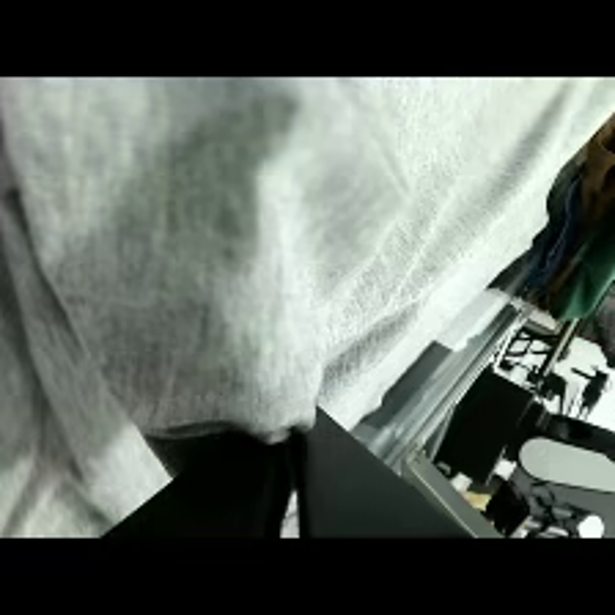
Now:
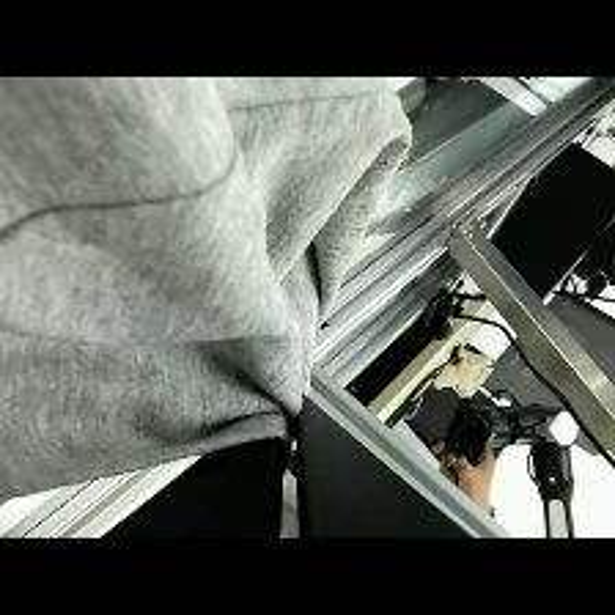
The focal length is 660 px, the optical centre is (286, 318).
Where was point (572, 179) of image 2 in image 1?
[487, 399]
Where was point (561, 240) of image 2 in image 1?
[488, 441]
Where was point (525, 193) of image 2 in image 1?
[457, 413]
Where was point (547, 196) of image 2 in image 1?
[473, 412]
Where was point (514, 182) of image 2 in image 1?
[444, 415]
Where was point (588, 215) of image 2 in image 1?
[502, 424]
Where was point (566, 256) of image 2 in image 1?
[495, 452]
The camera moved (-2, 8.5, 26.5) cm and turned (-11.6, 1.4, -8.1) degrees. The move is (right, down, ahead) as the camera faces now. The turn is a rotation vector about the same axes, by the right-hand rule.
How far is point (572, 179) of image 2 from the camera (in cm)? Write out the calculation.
Match in image 1: (487, 399)
Lens distortion: small
Corrected for the turn = (487, 399) rotated by (11.6, -1.4, 8.1) degrees = (464, 291)
Shift in y = 291 - 179 = 112 px
Pixels from centre = 291 - 318 = -27 px
Depth = (focal length · move down - pixels from centre · move ahead) / shift = (660 · 8.5 - (-27) · 26.5) / 112 = (5610 - (-715.5)) / 112 = 6325.5 / 112 = 56.5 cm
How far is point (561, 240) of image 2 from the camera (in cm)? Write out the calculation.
Match in image 1: (488, 441)
Lens distortion: small
Corrected for the turn = (488, 441) rotated by (11.6, -1.4, 8.1) degrees = (457, 331)
Shift in x = 457 - 561 = -104 px
Pixels from centre = 457 - 286 = 171 px
Depth = (focal length · move right - pixels from centre · move ahead) / shift = (660 · (-2) - 171 · 26.5) / (-104) = (-1320 - 4531.5) / (-104) = -5851.5 / (-104) = 56.3 cm
